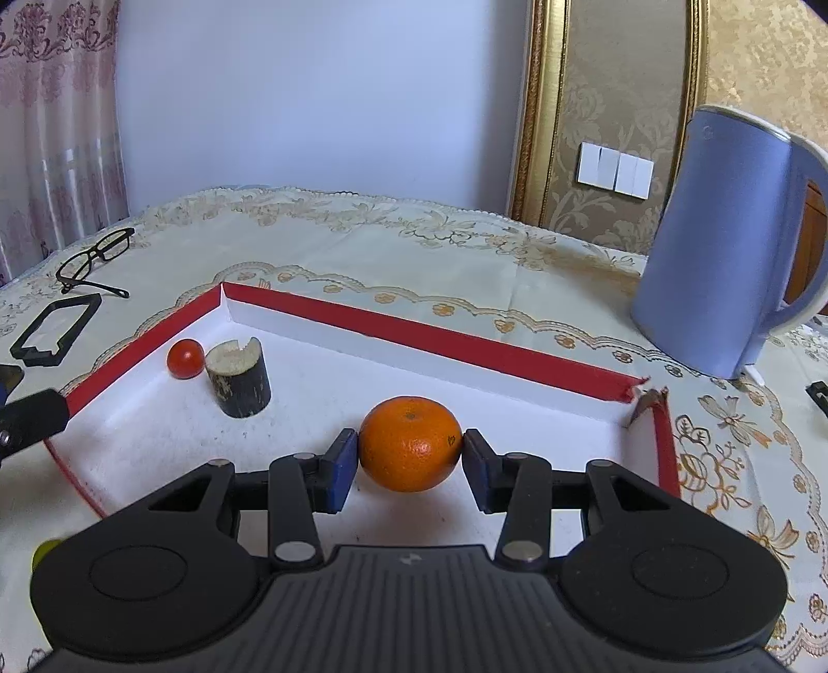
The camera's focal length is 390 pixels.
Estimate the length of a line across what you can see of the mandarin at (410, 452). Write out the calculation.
Physical span ≈ 3.7 cm
Endpoints: (410, 396), (410, 493)
Span in pixels = 493 − 396 = 97 px
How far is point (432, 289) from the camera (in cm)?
35.8
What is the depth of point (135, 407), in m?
0.207
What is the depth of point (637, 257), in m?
0.501
